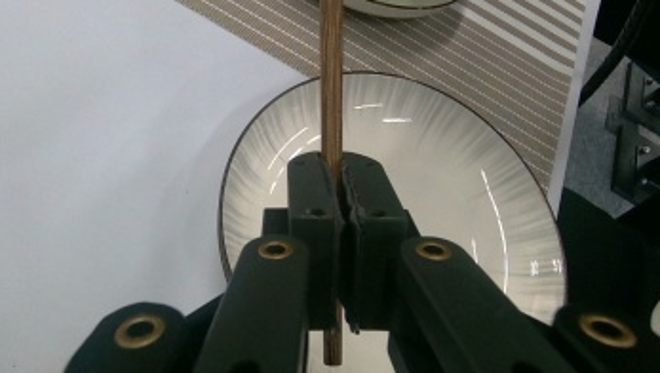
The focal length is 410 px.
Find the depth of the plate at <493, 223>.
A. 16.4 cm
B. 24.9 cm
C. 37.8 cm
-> B. 24.9 cm
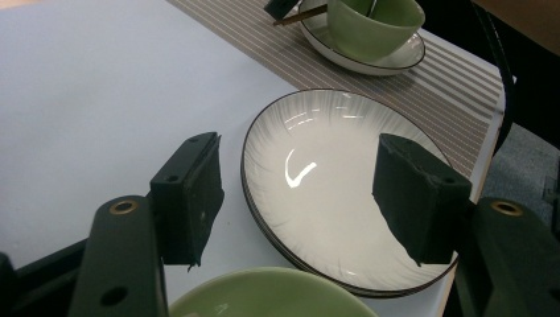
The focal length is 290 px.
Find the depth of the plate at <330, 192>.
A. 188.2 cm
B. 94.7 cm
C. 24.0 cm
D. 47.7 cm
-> C. 24.0 cm
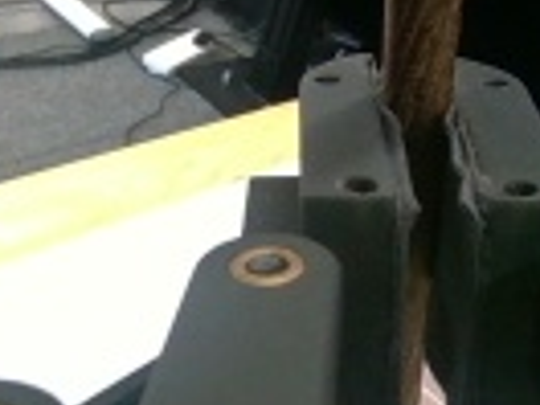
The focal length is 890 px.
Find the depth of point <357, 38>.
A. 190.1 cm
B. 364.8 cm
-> A. 190.1 cm
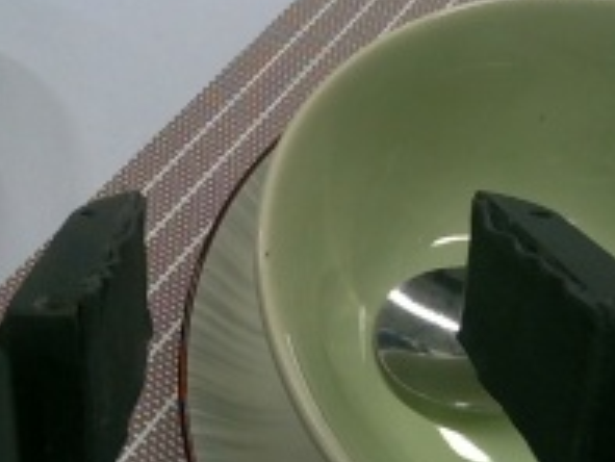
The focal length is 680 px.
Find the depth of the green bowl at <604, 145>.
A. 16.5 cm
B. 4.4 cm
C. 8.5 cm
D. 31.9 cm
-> A. 16.5 cm
